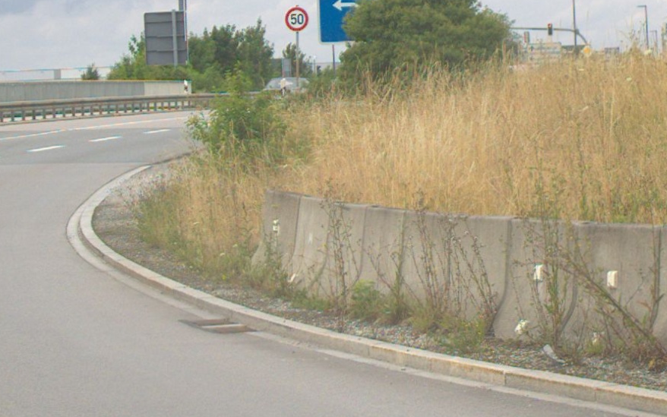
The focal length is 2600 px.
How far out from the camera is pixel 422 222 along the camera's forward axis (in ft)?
60.3

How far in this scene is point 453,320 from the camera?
1709 centimetres

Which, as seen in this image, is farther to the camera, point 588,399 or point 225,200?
point 225,200

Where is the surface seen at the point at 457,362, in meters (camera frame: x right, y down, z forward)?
(0.72, 0.89, 15.24)

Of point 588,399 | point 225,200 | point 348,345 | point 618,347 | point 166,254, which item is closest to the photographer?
point 588,399

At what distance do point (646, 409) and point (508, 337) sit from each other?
10.1 ft

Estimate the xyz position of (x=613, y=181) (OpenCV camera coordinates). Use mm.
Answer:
(1964, -190, 18320)

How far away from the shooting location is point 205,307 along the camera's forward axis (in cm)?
2087

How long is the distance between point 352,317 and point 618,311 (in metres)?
4.28

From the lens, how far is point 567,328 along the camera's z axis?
48.7 feet

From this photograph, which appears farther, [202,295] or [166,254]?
[166,254]

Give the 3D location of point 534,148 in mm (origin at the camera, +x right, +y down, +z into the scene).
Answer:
(1652, -490, 21469)

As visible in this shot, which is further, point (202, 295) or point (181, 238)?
point (181, 238)

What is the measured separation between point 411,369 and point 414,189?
19.2ft

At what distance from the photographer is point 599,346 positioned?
1466 cm

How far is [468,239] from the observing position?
17.2 metres

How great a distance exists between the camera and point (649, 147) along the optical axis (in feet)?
60.7

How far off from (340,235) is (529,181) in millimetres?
1928

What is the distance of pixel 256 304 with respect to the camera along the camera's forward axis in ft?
66.1

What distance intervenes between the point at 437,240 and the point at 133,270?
7163mm

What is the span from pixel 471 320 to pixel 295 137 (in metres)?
16.1

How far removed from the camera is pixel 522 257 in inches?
656

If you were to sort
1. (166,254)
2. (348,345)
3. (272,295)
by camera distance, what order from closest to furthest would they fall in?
(348,345), (272,295), (166,254)
